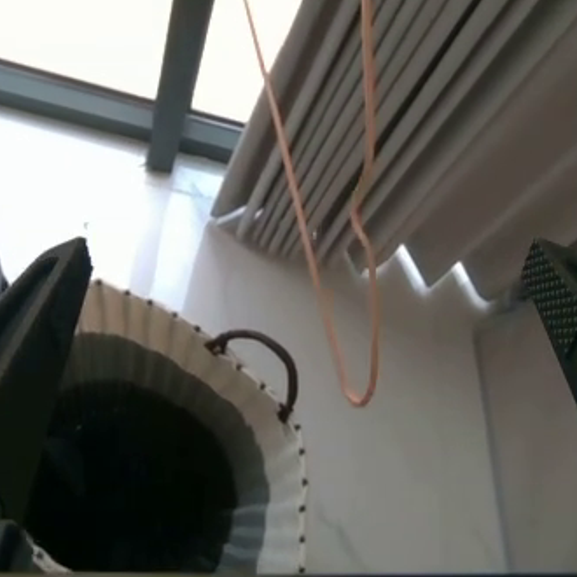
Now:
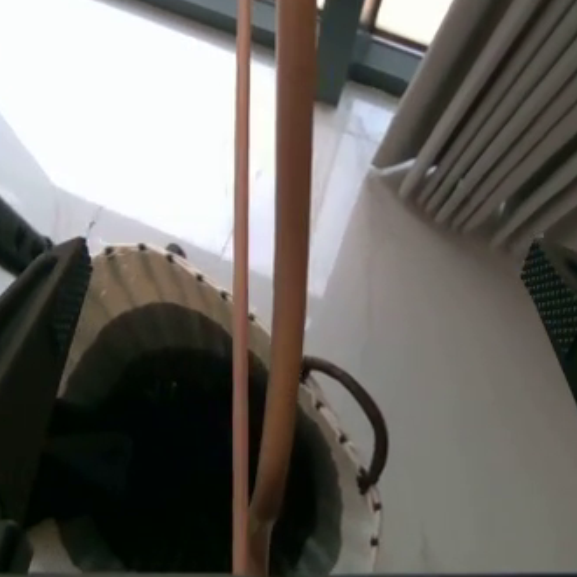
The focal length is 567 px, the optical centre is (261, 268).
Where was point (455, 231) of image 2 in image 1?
[284, 258]
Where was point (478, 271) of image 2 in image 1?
[306, 289]
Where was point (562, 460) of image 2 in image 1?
[399, 422]
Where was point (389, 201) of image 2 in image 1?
[229, 243]
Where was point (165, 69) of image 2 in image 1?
[19, 154]
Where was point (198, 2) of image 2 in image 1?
[41, 97]
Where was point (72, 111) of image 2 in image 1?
out of view
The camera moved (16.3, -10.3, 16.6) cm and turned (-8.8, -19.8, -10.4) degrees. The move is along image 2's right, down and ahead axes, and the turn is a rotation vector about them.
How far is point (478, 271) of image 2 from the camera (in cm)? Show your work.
Same point in image 1: (306, 289)
Lens distortion: small
Without the rotation = (306, 289) rotated by (8.8, 19.8, 10.4) degrees = (521, 227)
Shift in y = 227 − 271 = -44 px
Pixels from centre = 227 − 268 = -41 px
Depth = (focal length × move down − pixels from centre × move ahead) / shift = (567 × (-10.3) − (-41) × 16.6) / (-44) = (-5840.1 − (-680.6)) / (-44) = -5159.5 / (-44) = 117.3 cm
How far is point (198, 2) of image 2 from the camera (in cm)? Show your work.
Same point in image 1: (41, 97)
Lens distortion: small
Without the rotation = (41, 97) rotated by (8.8, 19.8, 10.4) degrees = (281, -10)
Shift in x = 281 − 198 = 83 px
Pixels from centre = 281 − 261 = 20 px
Depth = (focal length × move right − pixels from centre × move ahead) / shift = (567 × 16.3 − 20 × 16.6) / 83 = (9242.1 − 332) / 83 = 8910.1 / 83 = 107.4 cm
